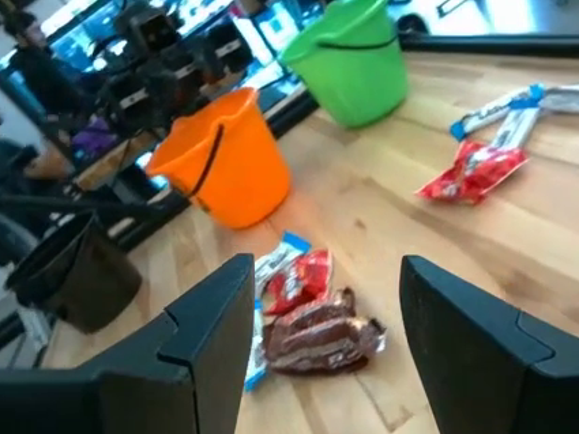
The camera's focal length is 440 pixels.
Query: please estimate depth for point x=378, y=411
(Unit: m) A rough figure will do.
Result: Around 0.28 m
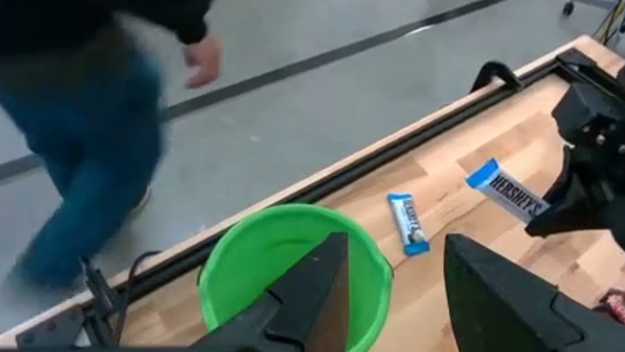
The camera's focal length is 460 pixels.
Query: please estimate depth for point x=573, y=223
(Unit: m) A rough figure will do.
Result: Around 0.37 m
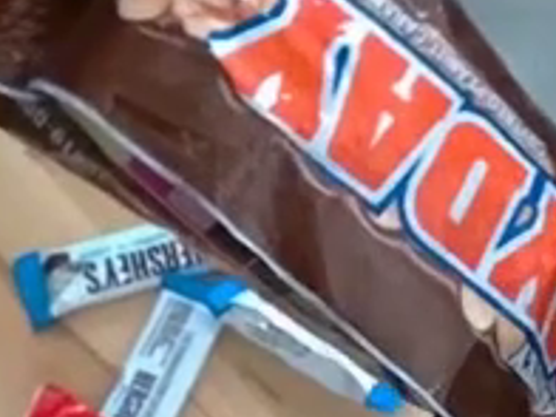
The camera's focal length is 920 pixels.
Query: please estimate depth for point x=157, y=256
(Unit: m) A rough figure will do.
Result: Around 0.40 m
